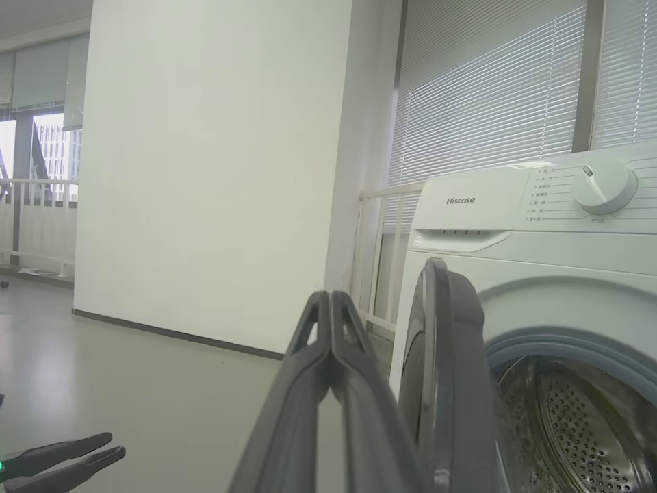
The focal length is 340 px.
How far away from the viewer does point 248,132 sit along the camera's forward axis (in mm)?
2034

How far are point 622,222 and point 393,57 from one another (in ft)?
8.013

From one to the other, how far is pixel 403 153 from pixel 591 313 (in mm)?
2097

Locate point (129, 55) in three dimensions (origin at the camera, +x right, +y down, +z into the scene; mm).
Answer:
(-1339, -1287, 2281)

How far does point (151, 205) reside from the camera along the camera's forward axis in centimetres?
220.3

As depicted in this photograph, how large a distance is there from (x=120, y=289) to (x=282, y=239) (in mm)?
1254

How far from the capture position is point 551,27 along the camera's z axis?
1.531 m

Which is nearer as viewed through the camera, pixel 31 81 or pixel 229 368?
pixel 229 368

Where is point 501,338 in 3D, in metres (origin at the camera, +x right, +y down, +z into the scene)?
(0.236, 0.126, 0.453)

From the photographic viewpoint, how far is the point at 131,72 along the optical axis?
7.471ft

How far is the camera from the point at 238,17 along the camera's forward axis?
2.064 metres

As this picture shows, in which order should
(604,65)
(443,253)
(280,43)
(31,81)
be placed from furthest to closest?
1. (31,81)
2. (280,43)
3. (604,65)
4. (443,253)

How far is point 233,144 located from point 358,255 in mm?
1060

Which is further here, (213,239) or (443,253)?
(213,239)

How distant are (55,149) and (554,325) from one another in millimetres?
3979

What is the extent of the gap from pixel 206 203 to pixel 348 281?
1.022 meters

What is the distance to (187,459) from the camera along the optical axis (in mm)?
1029

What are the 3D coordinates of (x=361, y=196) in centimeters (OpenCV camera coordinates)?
(22.1, -34.0, 232.9)

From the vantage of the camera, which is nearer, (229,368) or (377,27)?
(229,368)

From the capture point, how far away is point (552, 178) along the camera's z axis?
41.7 centimetres

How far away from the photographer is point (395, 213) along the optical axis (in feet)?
7.100

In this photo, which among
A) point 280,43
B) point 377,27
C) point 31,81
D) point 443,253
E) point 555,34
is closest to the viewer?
point 443,253

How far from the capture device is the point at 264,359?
2.005 meters
